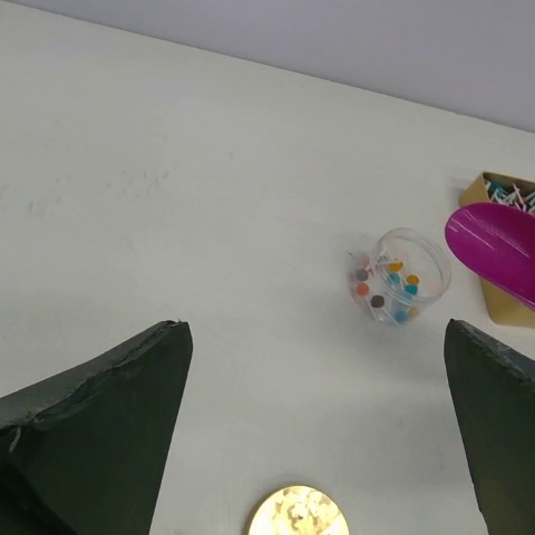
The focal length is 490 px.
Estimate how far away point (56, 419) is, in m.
0.076
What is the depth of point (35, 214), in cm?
43.8
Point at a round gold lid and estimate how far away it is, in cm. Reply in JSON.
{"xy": [298, 512], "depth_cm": 37.3}
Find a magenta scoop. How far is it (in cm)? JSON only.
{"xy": [534, 261], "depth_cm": 34.0}
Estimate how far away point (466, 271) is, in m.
0.580
